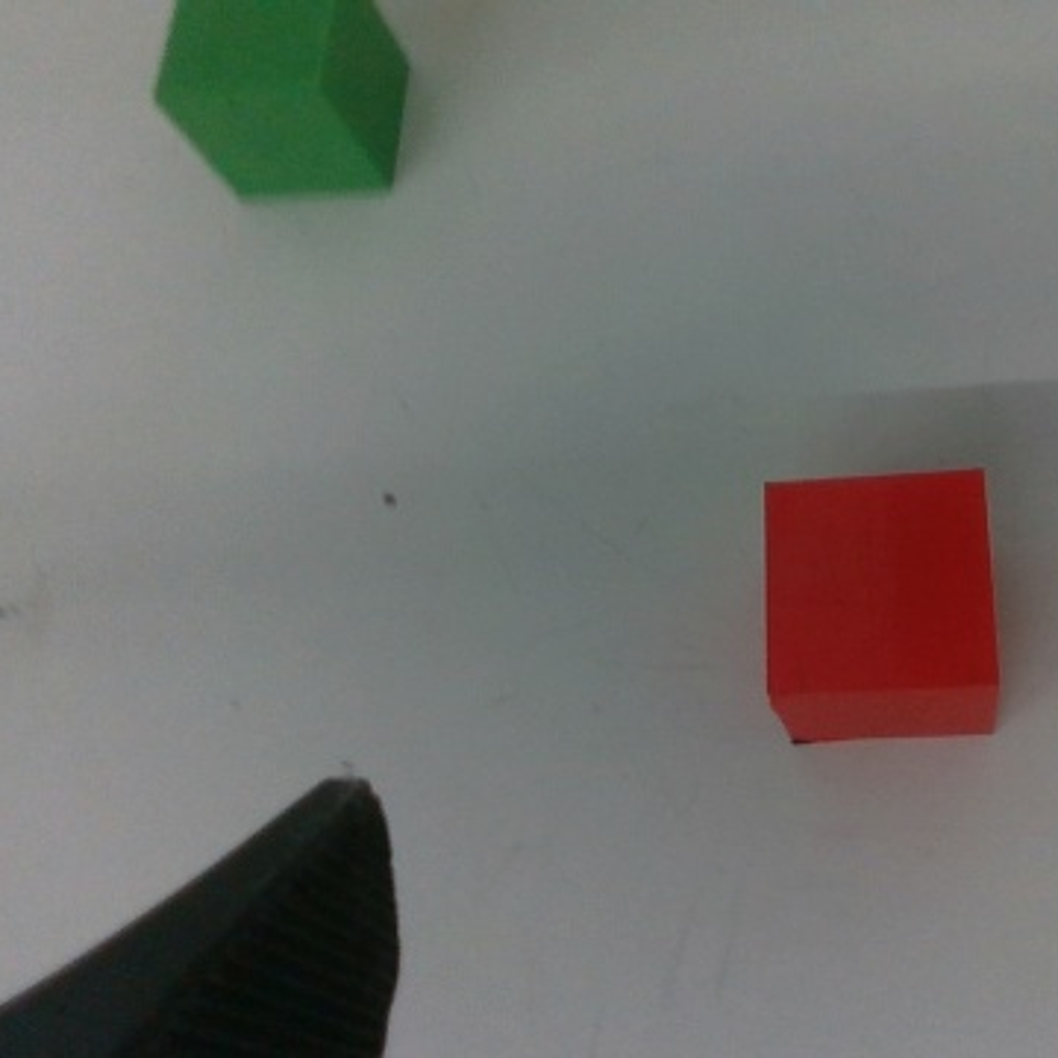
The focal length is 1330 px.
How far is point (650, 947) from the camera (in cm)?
32.2
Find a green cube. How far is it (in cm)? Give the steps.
Location: (283, 83)
Endpoints: (157, 98), (404, 98)
Size in pixels = 404 − 157 = 247 px
Physical size ≈ 7.2 cm
Depth = focal length × physical size / size in pixels = 1330 × 7.2 / 247 = 38.8 cm
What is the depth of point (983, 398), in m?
0.357
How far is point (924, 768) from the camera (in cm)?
32.7
